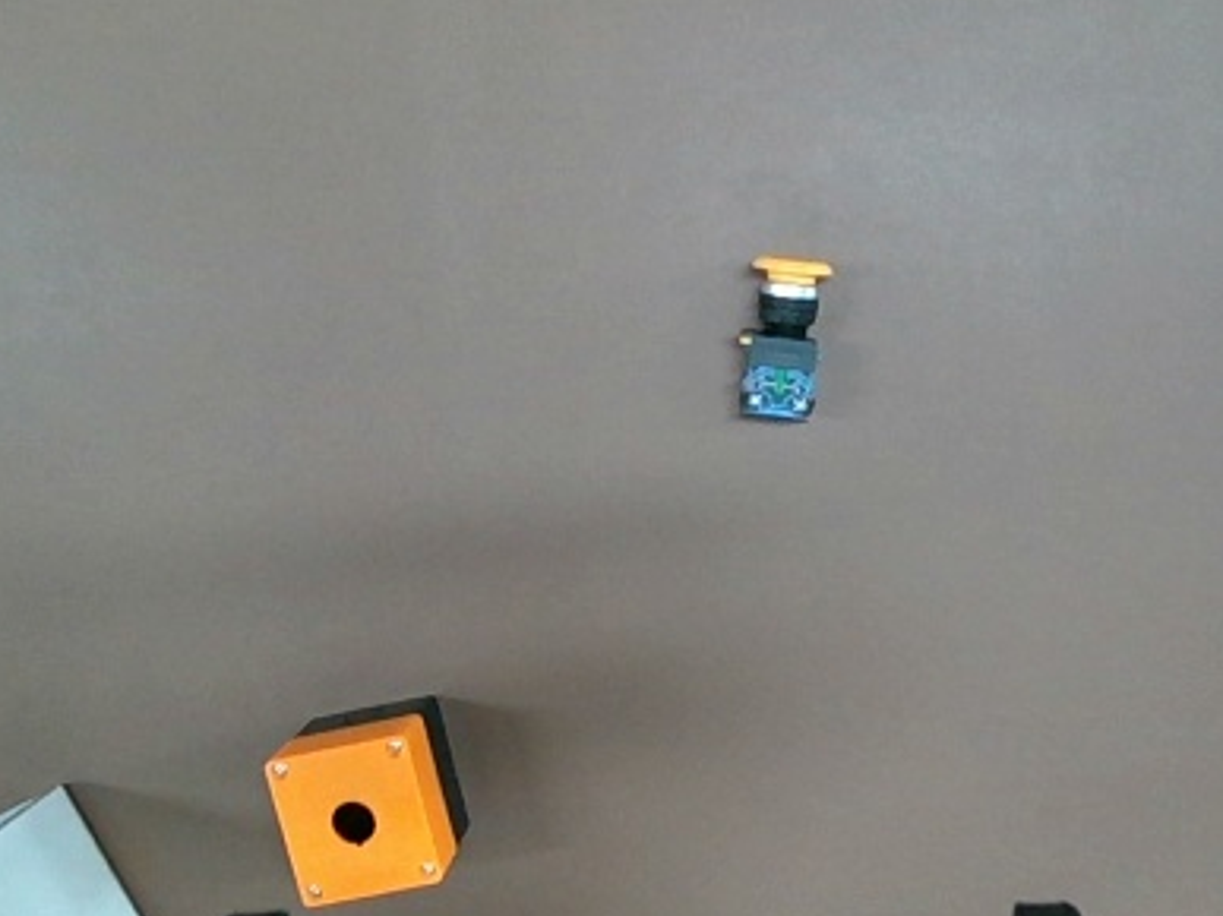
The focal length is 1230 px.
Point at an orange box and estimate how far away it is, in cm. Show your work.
Pixel: (365, 788)
Opposite edges: (346, 715), (391, 893)
Size in pixels = √((391 − 346)² + (893 − 715)²) = 184 px
Real size ≈ 9.0 cm
Depth = focal length × real size / size in pixels = 1230 × 9.0 / 184 = 60.2 cm
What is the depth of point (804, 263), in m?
0.587
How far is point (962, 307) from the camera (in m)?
0.612
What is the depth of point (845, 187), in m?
0.605
